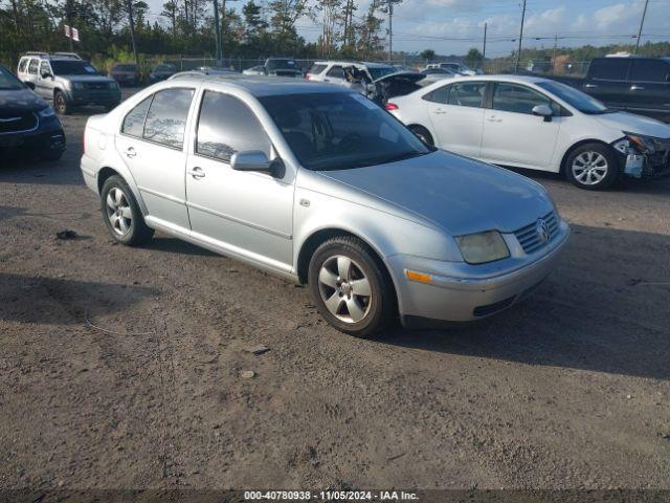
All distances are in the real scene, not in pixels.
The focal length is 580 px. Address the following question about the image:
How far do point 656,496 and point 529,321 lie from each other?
70.3 inches

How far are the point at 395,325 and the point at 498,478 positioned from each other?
1581mm

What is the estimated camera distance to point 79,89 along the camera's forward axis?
18.0 metres

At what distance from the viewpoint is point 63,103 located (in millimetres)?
18156

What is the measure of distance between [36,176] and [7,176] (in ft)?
1.39

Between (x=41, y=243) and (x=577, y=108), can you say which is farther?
(x=577, y=108)

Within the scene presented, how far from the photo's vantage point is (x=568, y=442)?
2959 mm

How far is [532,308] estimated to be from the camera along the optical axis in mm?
4492

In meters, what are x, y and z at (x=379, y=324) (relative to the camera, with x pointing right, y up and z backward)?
(0.29, -0.48, -3.84)

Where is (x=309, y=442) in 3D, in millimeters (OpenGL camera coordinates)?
(-131, -976, -2965)

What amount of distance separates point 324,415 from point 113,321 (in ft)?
6.45

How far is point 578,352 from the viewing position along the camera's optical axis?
3832mm

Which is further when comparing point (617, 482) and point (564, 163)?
point (564, 163)

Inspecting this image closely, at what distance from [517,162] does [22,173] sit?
785cm

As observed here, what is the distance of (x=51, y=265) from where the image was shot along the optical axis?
5.39m

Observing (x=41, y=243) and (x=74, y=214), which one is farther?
(x=74, y=214)

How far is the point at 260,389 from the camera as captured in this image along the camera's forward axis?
3436 mm

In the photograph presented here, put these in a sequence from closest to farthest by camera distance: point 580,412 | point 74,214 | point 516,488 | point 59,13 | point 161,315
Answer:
point 516,488
point 580,412
point 161,315
point 74,214
point 59,13

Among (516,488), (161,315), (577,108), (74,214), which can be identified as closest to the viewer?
(516,488)

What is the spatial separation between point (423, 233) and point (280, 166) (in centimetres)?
124

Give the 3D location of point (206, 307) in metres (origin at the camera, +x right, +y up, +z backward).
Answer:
(-1.00, -0.44, -4.54)

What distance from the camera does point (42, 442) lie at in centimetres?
296

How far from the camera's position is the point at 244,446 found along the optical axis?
115 inches
